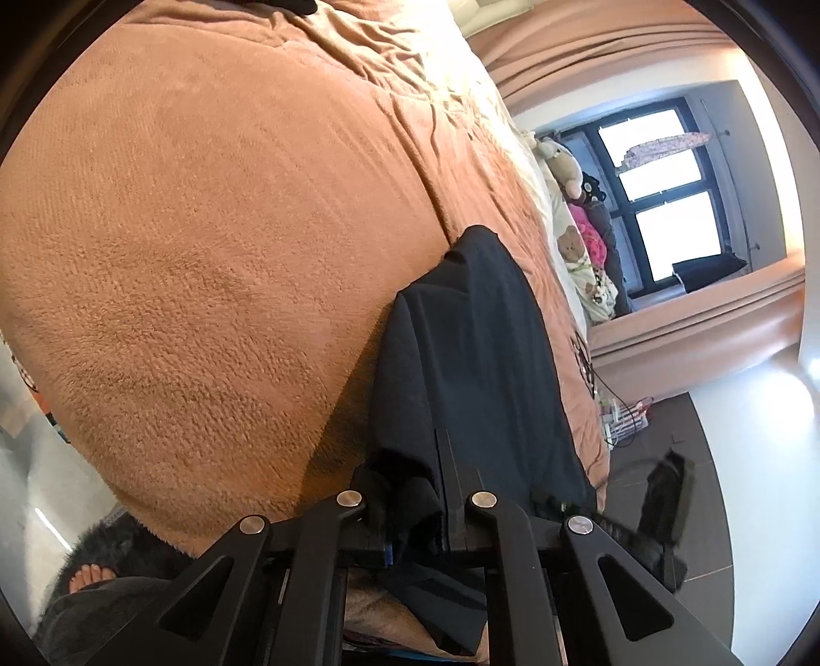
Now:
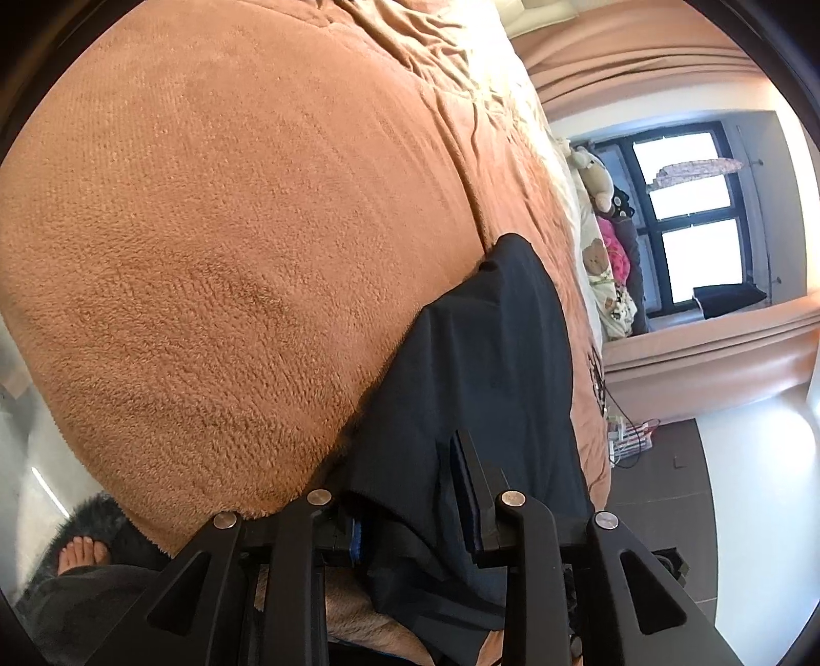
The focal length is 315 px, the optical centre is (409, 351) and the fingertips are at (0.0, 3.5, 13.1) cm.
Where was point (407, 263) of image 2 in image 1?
[369, 256]
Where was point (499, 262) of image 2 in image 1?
[464, 252]
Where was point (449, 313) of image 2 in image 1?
[413, 299]
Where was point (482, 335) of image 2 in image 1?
[454, 324]
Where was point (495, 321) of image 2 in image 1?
[466, 310]
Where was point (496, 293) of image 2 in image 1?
[464, 283]
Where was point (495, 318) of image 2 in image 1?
[465, 307]
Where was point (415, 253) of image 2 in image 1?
[377, 247]
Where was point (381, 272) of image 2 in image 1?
[342, 264]
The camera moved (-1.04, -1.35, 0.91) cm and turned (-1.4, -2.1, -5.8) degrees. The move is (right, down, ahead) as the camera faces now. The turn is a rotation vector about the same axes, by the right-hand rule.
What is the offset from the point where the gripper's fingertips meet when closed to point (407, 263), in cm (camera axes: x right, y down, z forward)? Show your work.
Same point in image 1: (369, 256)
Lens distortion: too large to triangulate
Estimated depth ≈ 16.0 cm
Right of the camera = (x − centre x) × depth / focal length = (407 − 409) × 16.0 / 315 = -0.1 cm
Down from the camera = (y − centre y) × depth / focal length = (263 − 351) × 16.0 / 315 = -4.5 cm
From the fingertips = (right, down, depth) − fingertips = (-0.1, -4.5, 16.0) − (0.0, 3.5, 13.1) = (-0.1, -8.0, 2.9) cm
Between the fingers? no
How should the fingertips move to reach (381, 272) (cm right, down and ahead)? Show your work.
Same point in image 1: (342, 264)
Lens distortion: too large to triangulate
Estimated depth ≈ 14.1 cm
Right of the camera ≈ -1.3 cm
Down from the camera ≈ -3.7 cm
From the fingertips = (right, down, depth) − fingertips = (-1.3, -3.7, 14.1) − (0.0, 3.5, 13.1) = (-1.3, -7.2, 1.0) cm
Between the fingers? no
